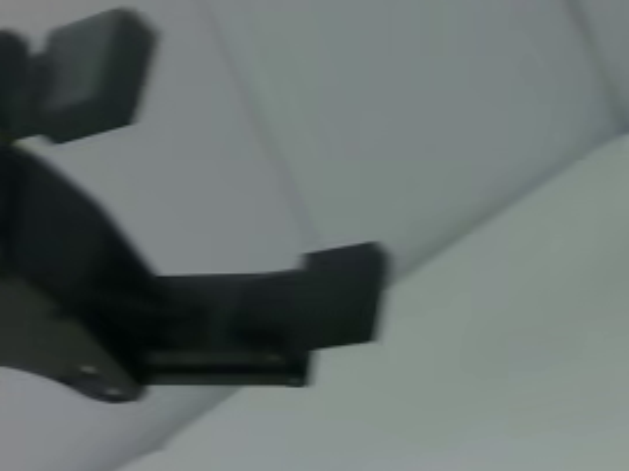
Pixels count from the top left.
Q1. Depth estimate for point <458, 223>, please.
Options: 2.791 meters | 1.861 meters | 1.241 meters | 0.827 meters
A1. 1.241 meters

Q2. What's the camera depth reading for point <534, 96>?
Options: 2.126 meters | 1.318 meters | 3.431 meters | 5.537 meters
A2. 1.318 meters

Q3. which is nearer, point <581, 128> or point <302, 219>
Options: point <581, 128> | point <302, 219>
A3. point <302, 219>

